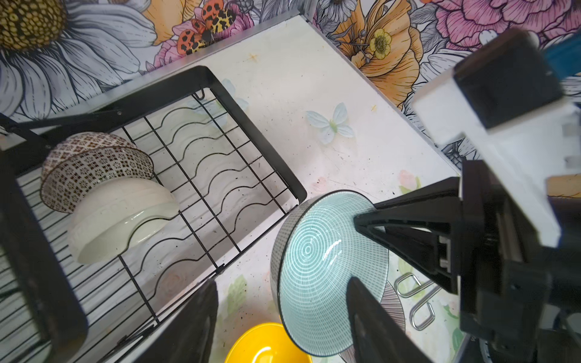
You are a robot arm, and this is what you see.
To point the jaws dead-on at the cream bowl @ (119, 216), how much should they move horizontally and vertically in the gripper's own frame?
left by 16.6 centimetres, down by 4.2 centimetres
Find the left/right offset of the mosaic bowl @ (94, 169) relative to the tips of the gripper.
left by 22.0 centimetres
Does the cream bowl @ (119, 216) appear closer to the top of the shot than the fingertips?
yes
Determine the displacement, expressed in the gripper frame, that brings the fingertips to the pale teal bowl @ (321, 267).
right by 3.8 centimetres, down by 7.1 centimetres, forward by 7.4 centimetres
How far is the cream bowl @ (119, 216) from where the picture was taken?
21.0 centimetres
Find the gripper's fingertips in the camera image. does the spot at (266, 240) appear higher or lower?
higher
